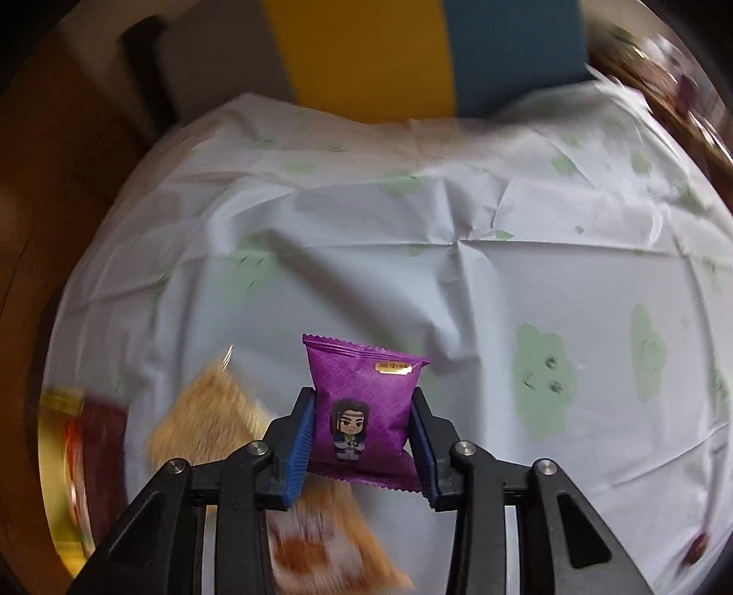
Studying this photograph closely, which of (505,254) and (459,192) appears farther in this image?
(459,192)

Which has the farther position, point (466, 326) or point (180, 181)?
point (180, 181)

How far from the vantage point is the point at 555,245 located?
15.7 cm

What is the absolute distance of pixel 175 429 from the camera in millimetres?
139

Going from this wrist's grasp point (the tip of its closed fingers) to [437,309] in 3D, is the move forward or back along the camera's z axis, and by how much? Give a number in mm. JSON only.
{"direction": "forward", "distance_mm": 25}

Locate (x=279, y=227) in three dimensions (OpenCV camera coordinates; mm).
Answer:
(-61, -68, 197)

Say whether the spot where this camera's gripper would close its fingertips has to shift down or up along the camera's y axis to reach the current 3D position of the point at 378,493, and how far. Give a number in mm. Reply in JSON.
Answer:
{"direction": "down", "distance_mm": 56}

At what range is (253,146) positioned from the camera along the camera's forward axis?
1.275ft

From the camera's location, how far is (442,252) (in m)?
0.170

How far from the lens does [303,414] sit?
9.5cm

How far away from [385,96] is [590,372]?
0.665m

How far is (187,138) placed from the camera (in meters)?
0.410

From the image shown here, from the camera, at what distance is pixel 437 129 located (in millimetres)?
493

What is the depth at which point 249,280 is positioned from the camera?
19.2 cm

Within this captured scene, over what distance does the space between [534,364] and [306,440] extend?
127mm

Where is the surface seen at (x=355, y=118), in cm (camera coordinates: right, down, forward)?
(-1.2, -48.6, 55.7)

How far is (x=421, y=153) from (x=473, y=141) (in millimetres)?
119

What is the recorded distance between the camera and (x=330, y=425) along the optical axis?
100 millimetres

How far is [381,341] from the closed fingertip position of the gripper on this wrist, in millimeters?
35

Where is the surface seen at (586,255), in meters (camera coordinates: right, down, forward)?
(0.161, -0.045, 0.149)

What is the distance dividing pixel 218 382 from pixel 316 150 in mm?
448

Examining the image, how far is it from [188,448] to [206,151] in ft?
1.371

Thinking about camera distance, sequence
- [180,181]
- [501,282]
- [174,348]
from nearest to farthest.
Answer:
[501,282]
[174,348]
[180,181]

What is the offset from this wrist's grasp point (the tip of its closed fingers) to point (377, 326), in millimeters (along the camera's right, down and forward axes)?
(8, -32, 25)

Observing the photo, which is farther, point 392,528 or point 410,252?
point 410,252

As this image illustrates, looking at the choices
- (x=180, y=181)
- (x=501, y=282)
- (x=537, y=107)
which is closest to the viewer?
(x=501, y=282)

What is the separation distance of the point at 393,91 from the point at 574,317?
62.5 cm
